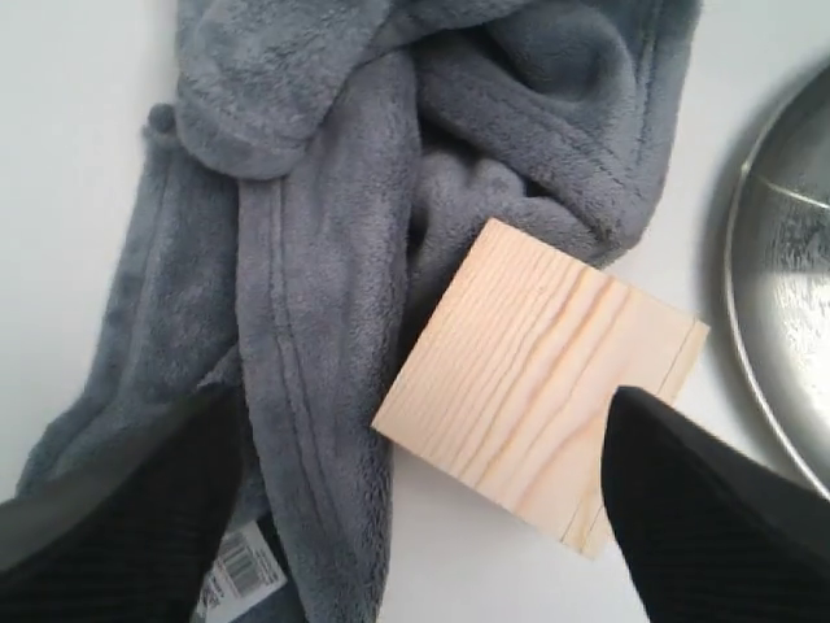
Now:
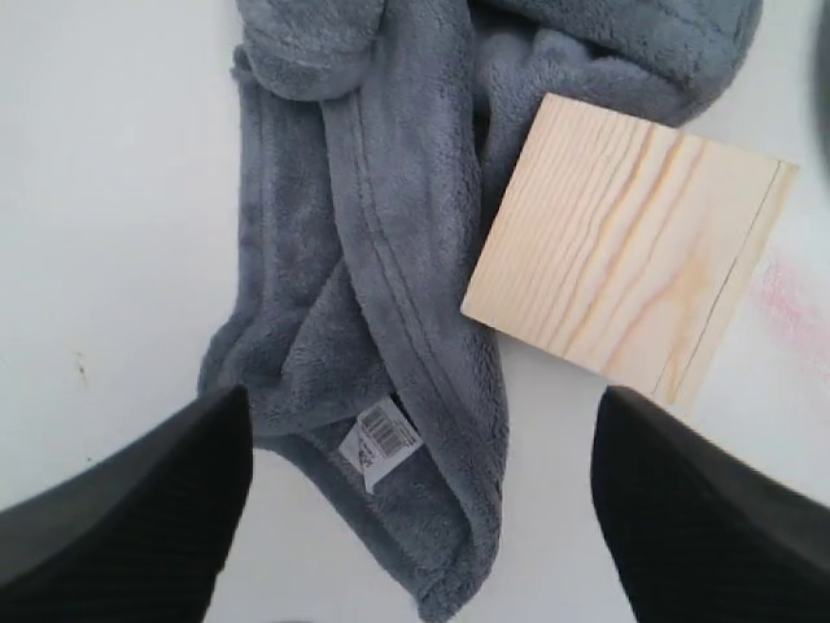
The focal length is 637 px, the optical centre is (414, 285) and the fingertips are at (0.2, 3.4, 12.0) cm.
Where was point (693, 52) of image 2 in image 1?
[617, 209]
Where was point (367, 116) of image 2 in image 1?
[291, 204]
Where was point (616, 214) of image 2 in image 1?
[544, 344]
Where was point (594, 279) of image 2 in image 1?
[516, 408]
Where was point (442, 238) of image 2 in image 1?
[358, 343]
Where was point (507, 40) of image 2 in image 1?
[450, 162]
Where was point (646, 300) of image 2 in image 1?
[565, 436]
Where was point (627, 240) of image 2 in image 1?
[553, 372]
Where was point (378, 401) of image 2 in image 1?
[242, 526]
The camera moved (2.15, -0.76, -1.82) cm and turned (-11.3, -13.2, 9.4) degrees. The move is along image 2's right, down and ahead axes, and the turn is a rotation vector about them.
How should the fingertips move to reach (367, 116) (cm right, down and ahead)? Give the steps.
In image 1: (291, 204)
Lens distortion: small
Corrected for the turn = (291, 204) rotated by (11.3, 13.2, -9.4) degrees = (415, 84)
Disparity in x = 415 − 367 = 48 px
Pixels from centre = 415 − 414 = 1 px
Depth = (focal length × move right − pixels from centre × move ahead) ÷ disparity = (637 × 2.15 − 1 × (-1.82)) ÷ 48 = (1369.55 − (-1.82)) ÷ 48 = 1371.37 ÷ 48 = 28.6 cm
Right of the camera = (x − centre x) × depth ÷ focal length = (367 − 414) × 28.6 ÷ 637 = -2.1 cm
Down from the camera = (y − centre y) × depth ÷ focal length = (116 − 285) × 28.6 ÷ 637 = -7.6 cm
Offset = (right, down, depth) − fingertips = (-2.1, -7.6, 28.6) − (0.2, 3.4, 12.0) = (-2.3, -11.0, 16.6) cm
Would the fingertips close on that exact spot? no
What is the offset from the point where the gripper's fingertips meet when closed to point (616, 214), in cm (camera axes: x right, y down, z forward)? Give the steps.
In image 1: (544, 344)
Lens distortion: small
Corrected for the turn = (544, 344) rotated by (11.3, 13.2, -9.4) degrees = (706, 181)
Disparity in x = 706 − 616 = 90 px
Pixels from centre = 706 − 414 = 292 px
Depth = (focal length × move right − pixels from centre × move ahead) ÷ disparity = (637 × 2.15 − 292 × (-1.82)) ÷ 90 = (1369.55 − (-531.44)) ÷ 90 = 1900.99 ÷ 90 = 21.1 cm
Right of the camera = (x − centre x) × depth ÷ focal length = (616 − 414) × 21.1 ÷ 637 = 6.7 cm
Down from the camera = (y − centre y) × depth ÷ focal length = (214 − 285) × 21.1 ÷ 637 = -2.4 cm
Offset = (right, down, depth) − fingertips = (6.7, -2.4, 21.1) − (0.2, 3.4, 12.0) = (6.5, -5.8, 9.1) cm
Would the fingertips close on that exact spot? no
